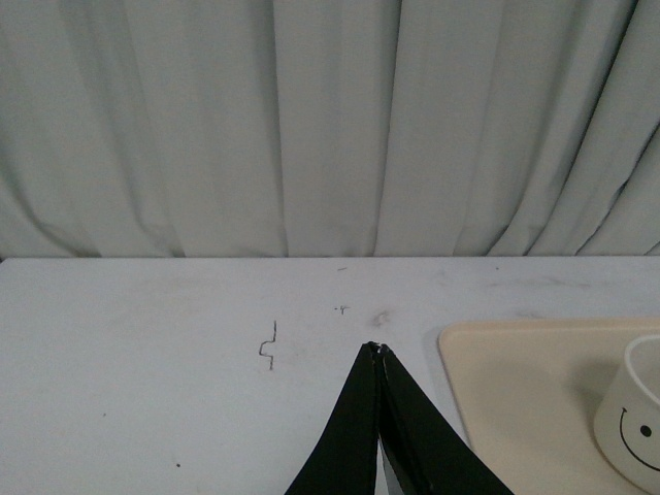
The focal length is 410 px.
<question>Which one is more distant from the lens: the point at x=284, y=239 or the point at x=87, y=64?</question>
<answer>The point at x=284, y=239.</answer>
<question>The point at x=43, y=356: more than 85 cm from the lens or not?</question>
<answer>No.</answer>
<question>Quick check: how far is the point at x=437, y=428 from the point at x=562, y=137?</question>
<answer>47.1 cm.</answer>
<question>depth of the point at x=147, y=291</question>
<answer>50.9 cm.</answer>
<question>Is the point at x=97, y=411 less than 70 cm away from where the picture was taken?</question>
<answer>Yes.</answer>
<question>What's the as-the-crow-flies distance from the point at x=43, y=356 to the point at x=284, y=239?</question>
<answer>29.1 cm.</answer>
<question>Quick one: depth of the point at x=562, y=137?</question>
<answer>44.7 cm.</answer>
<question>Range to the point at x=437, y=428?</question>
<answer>7.1 cm.</answer>
